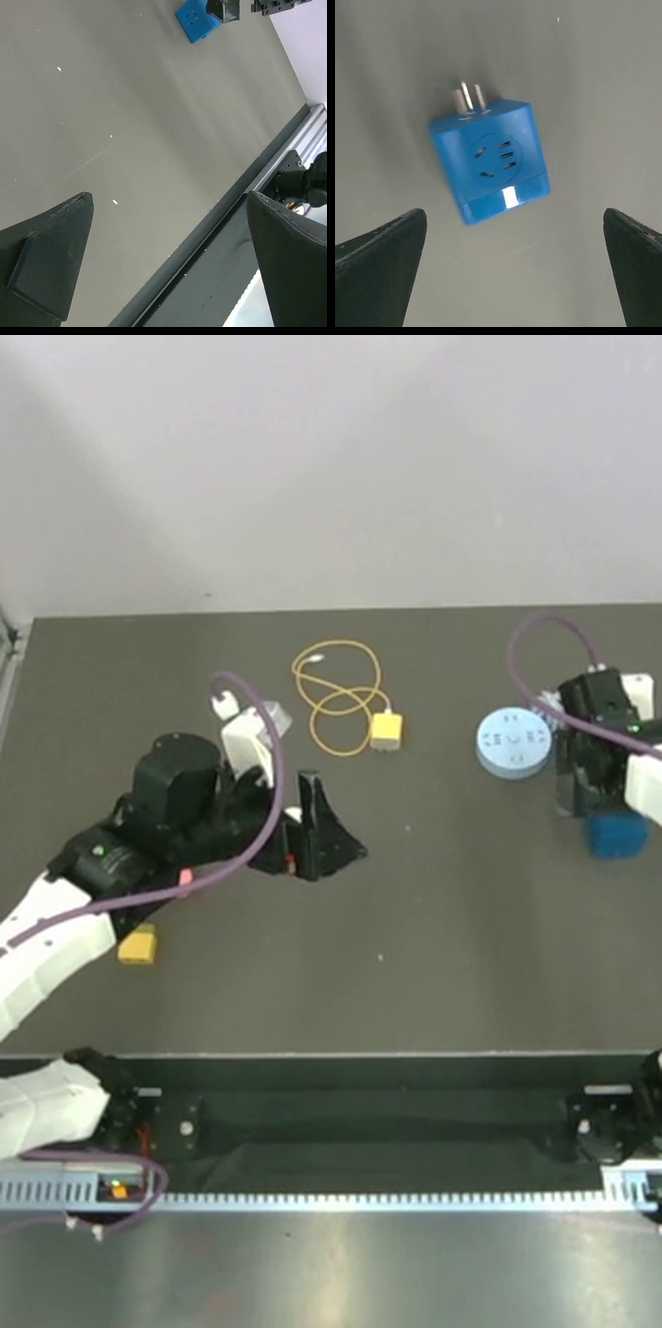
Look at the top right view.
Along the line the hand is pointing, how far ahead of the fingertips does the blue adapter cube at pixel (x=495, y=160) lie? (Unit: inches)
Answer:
Around 1.4 in forward.
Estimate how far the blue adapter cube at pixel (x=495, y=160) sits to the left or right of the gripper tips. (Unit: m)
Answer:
0.011 m to the left, roughly.
